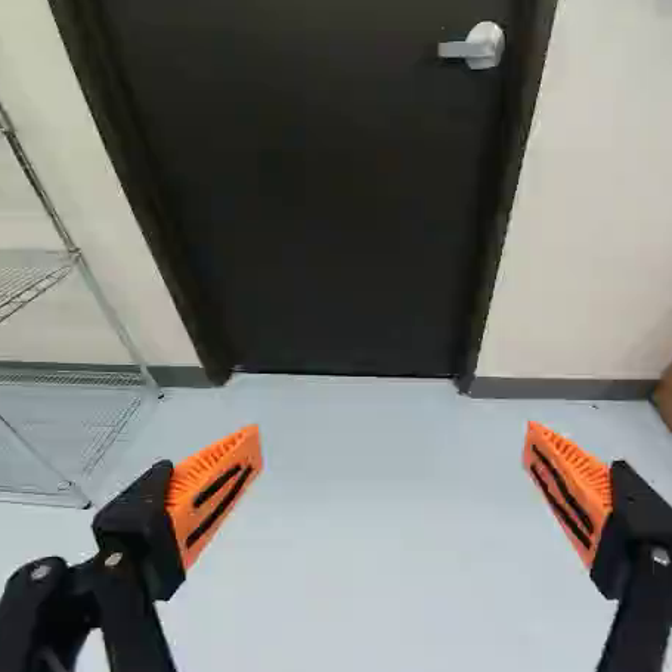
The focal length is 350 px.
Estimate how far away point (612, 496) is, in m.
0.122
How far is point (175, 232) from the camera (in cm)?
105.7
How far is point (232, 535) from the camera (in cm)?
95.2
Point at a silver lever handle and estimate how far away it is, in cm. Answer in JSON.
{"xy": [479, 46], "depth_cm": 74.4}
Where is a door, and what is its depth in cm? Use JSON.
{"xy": [310, 177], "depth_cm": 97.3}
